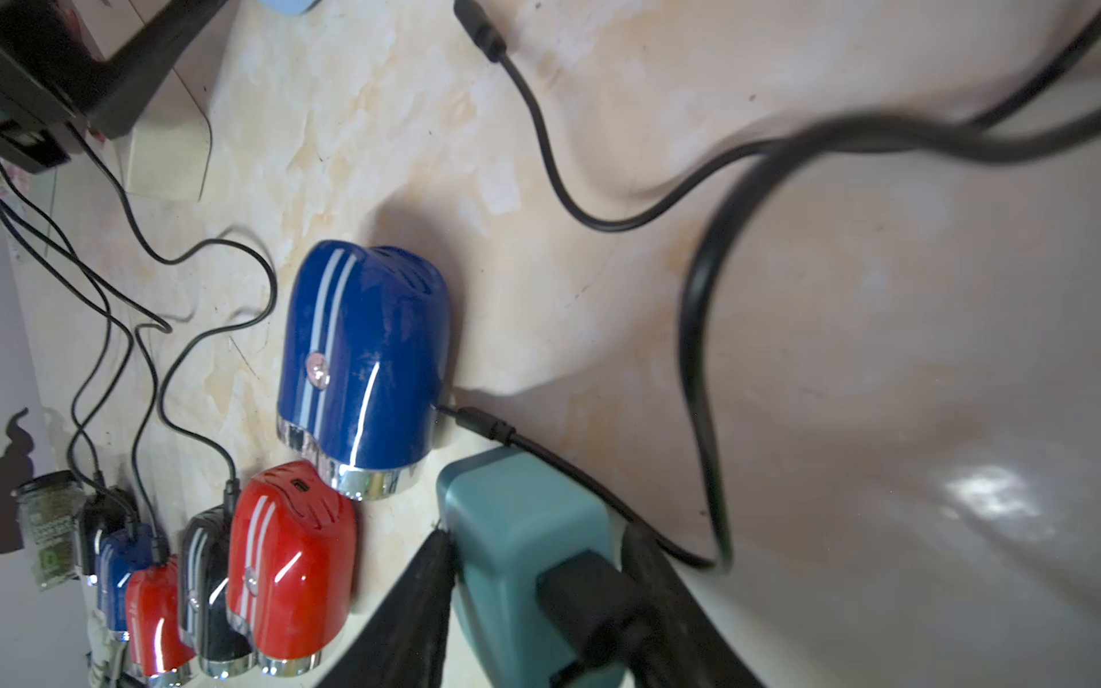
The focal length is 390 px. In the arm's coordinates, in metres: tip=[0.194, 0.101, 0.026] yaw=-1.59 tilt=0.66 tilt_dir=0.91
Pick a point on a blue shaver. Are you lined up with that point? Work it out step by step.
Blue shaver: at (364, 358)
Where the gripper would land, going straight down: (538, 551)
Offset right in the image ≈ -0.049 m
Offset up in the image ≈ 0.042 m
Image right, in the arm's axes = (cos(yaw), sin(yaw)) = (cos(-1.59), sin(-1.59)) = (-0.019, -1.000)
Image up, in the arm's axes = (-sin(yaw), cos(yaw)) = (1.000, -0.019)
Move = offset right × image right + offset up × image up = -0.049 × (-0.019, -1.000) + 0.042 × (1.000, -0.019) = (0.043, 0.048) m
New position = tip + move = (0.194, 0.101) + (0.043, 0.048) = (0.237, 0.149) m
Length of the move = √(0.043² + 0.048²) = 0.064 m
Lined up (within 0.02 m)? 0.064 ≥ 0.02, so no
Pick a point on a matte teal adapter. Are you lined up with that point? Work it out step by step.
Matte teal adapter: at (519, 523)
Where the gripper would land, going straight down: (538, 551)
Offset right in the image ≈ 0.005 m (measured in the arm's xy plane; from this camera angle, the point appears left of the landing spot)
Offset up in the image ≈ 0.015 m
Image right, in the arm's axes = (cos(yaw), sin(yaw)) = (cos(-1.59), sin(-1.59)) = (-0.019, -1.000)
Image up, in the arm's axes = (-sin(yaw), cos(yaw)) = (1.000, -0.019)
Move = offset right × image right + offset up × image up = 0.005 × (-0.019, -1.000) + 0.015 × (1.000, -0.019) = (0.015, -0.005) m
New position = tip + move = (0.194, 0.101) + (0.015, -0.005) = (0.209, 0.096) m
Length of the move = √(0.015² + (-0.005)²) = 0.016 m
Lined up (within 0.02 m)? 0.016 < 0.02, so yes
